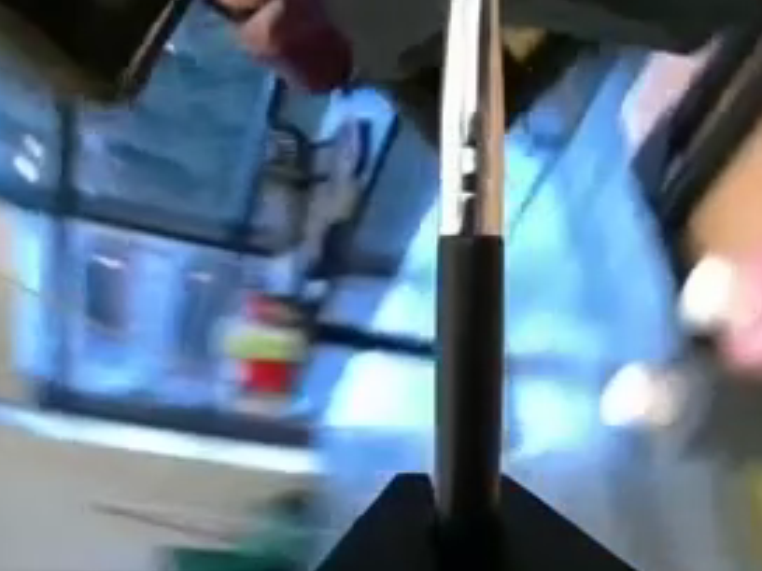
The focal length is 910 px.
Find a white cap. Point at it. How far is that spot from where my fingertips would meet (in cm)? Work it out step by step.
Where the fingertips would meet: at (445, 514), depth ≈ 11.0 cm
White cap: at (710, 289), depth ≈ 37.6 cm
Ahead = object depth - fingertip depth = 37.6 - 11.0 = 26.6 cm
Right of the fingertips ≈ 13.5 cm
Down from the fingertips ≈ -4.7 cm
Straight-line distance = √(ahead² + right² + down²) = √(26.6² + 13.5² + (-4.7)²) = 30.2 cm
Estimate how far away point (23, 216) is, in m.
4.17
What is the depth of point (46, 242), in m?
4.27
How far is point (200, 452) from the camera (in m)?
5.36
